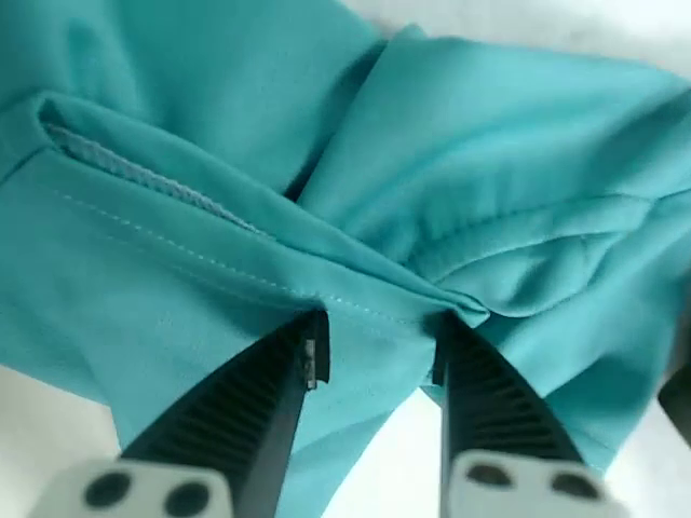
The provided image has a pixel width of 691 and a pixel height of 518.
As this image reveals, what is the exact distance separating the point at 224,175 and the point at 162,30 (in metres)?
0.034

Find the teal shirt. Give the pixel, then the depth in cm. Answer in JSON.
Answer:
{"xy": [324, 161], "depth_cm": 11.7}

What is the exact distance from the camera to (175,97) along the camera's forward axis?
0.375ft

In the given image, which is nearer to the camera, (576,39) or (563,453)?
(563,453)

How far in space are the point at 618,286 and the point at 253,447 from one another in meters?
0.100

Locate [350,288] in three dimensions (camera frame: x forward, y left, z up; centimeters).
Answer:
(12.7, -0.3, -1.0)

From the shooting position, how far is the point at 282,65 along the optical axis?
110mm

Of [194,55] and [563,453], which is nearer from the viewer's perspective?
[563,453]

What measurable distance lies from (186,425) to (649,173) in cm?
11.2

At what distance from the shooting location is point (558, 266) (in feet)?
0.397

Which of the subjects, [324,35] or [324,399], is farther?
[324,399]

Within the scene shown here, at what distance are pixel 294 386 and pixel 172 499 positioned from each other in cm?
4.1

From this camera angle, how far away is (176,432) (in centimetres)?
8.6

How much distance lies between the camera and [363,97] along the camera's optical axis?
11.0 cm

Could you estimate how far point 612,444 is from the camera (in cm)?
14.0

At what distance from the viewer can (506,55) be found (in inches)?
3.99

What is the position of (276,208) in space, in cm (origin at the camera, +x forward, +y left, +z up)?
(12.0, 1.5, 1.1)

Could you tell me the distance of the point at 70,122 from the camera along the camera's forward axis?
11.3 cm
